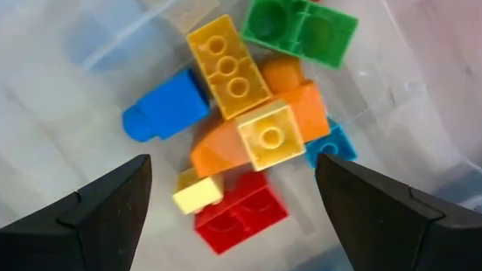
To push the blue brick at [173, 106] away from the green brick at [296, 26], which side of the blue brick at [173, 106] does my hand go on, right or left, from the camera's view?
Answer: Right
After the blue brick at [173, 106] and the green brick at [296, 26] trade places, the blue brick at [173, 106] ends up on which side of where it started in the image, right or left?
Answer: Right
